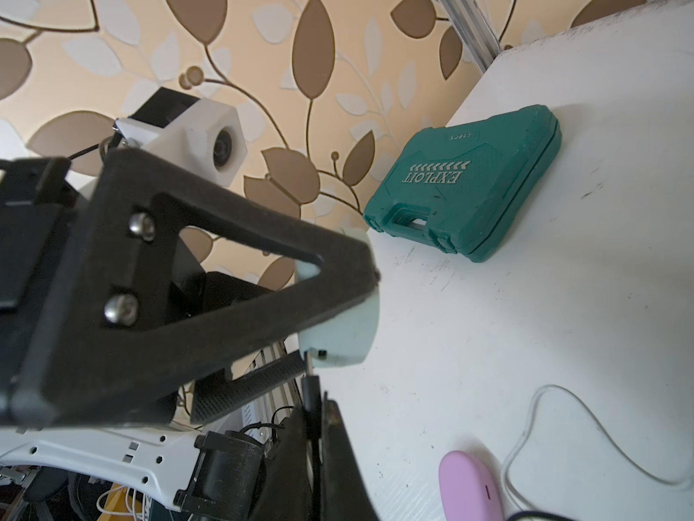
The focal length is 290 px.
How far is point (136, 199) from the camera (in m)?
0.077
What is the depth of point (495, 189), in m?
0.337
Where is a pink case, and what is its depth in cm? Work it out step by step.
Position in the image: (472, 502)
Edges: (440, 492), (494, 483)
Span in pixels = √((494 − 440)² + (492 − 483)²) = 55 px
Actual span ≈ 4.4 cm
Distance from the camera = focal length × actual span / span in pixels = 290 × 4.4 / 55 = 23.2 cm
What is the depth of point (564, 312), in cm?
26.6
